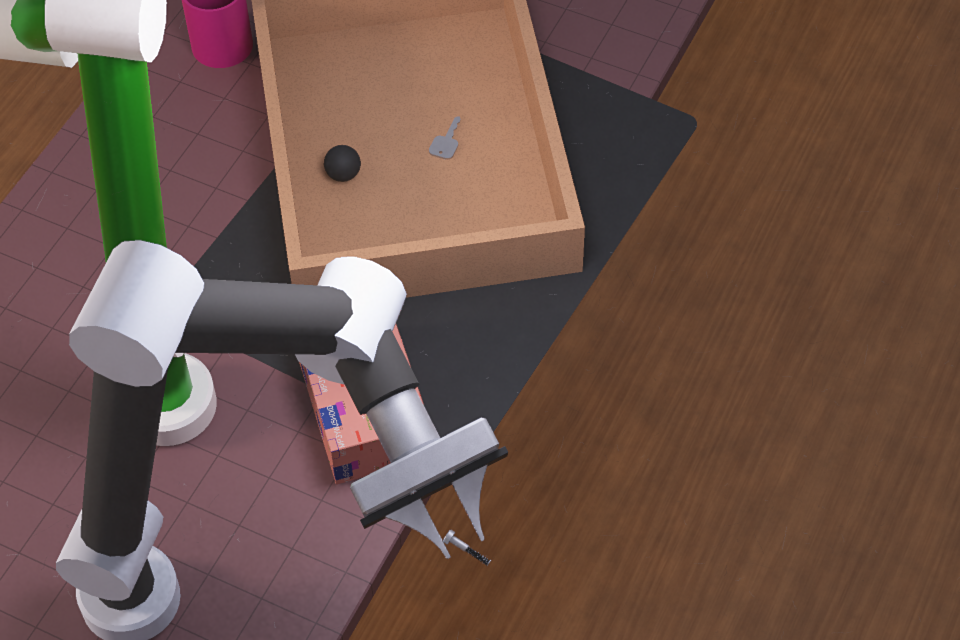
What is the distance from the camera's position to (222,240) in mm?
1969

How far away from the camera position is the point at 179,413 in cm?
180.5

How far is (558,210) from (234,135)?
379 millimetres

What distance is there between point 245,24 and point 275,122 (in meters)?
0.179

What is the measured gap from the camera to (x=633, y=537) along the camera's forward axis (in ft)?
8.281

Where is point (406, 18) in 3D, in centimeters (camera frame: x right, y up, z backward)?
(-8.5, 34.7, -214.1)

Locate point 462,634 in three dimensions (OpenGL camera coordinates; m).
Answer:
(-0.023, -0.414, -2.445)

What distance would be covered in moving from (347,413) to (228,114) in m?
0.465

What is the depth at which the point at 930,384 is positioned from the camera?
2659 mm

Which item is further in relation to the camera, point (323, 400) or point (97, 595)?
point (323, 400)

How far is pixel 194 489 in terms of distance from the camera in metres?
1.796

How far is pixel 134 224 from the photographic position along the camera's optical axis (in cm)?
161.4

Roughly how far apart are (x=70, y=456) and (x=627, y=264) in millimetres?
1172

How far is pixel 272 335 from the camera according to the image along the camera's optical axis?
1374mm

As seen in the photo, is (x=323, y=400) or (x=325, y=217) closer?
(x=323, y=400)

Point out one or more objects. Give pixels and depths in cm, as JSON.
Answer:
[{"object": "ball", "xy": [342, 163], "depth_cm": 197.8}]

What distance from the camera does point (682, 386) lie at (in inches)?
104.83

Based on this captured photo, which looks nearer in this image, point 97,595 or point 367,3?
point 97,595
